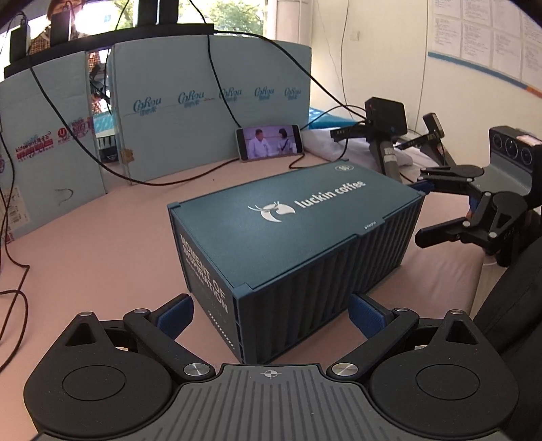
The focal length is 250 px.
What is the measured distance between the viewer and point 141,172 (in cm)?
43.1

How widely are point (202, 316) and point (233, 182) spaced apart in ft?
0.953

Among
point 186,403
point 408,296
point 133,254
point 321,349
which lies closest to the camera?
point 186,403

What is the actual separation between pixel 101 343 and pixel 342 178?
225 mm

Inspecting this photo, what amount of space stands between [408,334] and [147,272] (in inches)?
10.10

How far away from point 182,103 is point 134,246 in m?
0.292

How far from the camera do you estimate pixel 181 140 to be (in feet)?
1.485

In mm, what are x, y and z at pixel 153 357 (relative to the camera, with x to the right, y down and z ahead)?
(-37, 38, 66)

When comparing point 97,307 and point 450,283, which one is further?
point 450,283

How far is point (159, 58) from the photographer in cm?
33.9

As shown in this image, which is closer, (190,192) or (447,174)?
(447,174)

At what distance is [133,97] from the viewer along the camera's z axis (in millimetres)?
347

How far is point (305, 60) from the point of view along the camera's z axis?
1.728 feet

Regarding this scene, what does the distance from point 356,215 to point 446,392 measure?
14.5 cm

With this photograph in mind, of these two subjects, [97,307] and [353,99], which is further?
[353,99]

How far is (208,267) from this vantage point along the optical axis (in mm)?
139

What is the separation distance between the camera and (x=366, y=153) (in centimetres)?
51.9

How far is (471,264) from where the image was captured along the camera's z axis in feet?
0.895

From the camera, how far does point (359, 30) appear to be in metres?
1.419

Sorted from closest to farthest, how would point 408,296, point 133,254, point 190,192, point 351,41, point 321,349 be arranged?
point 321,349
point 408,296
point 133,254
point 190,192
point 351,41

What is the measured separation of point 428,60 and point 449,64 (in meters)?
0.156

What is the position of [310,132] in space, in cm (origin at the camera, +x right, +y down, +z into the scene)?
(9.8, -26.2, 61.3)

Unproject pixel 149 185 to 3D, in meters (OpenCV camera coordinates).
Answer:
(-0.231, -0.091, 0.432)
